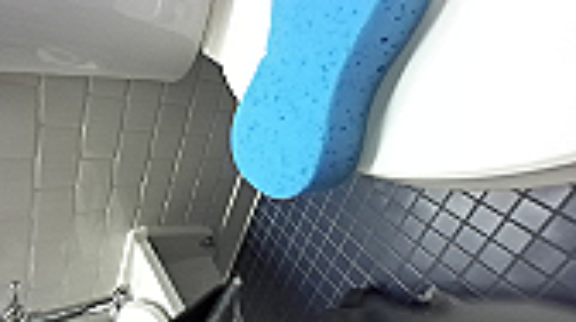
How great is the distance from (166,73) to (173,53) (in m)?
0.051

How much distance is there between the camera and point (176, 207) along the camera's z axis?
942 millimetres

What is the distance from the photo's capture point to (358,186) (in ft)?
2.703

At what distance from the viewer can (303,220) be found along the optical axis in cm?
97.0

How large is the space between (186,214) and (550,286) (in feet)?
2.983

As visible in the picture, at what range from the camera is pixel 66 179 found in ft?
2.267

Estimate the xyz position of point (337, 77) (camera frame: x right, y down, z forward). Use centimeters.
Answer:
(4.3, -6.4, 22.2)

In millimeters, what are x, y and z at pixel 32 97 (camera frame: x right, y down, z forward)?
(-482, -129, 578)

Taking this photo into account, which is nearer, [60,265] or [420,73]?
[420,73]

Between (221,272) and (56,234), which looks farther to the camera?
(221,272)

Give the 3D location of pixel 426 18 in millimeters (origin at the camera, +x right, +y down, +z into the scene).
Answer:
(113, -111, 228)

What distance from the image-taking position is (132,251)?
2.847ft

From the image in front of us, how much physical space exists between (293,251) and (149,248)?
44.6 cm

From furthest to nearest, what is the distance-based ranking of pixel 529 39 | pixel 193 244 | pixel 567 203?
pixel 193 244 → pixel 567 203 → pixel 529 39

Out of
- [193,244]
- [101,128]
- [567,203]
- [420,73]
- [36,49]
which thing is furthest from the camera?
[193,244]

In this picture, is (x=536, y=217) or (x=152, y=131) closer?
(x=536, y=217)

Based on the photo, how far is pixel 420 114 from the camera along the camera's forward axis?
0.772ft

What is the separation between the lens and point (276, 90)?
0.870 ft

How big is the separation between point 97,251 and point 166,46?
2.098ft

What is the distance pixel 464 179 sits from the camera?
0.806 ft

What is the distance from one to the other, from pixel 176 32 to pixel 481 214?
670 mm

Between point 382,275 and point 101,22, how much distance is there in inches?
30.87

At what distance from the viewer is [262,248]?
44.04 inches
